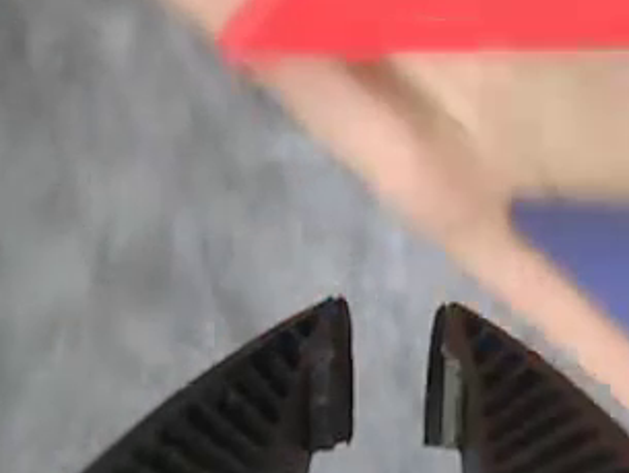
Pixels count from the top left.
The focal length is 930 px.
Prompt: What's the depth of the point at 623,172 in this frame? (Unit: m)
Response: Approx. 0.139 meters

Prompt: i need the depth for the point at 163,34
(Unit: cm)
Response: Approx. 13.6 centimeters

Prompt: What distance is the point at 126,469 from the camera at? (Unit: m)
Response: Approx. 0.097 meters

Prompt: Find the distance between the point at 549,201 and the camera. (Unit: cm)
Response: Approx. 13.7 centimeters

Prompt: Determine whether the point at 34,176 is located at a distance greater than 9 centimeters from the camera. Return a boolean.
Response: True

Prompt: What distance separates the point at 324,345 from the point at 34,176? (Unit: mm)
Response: Approx. 63 millimeters

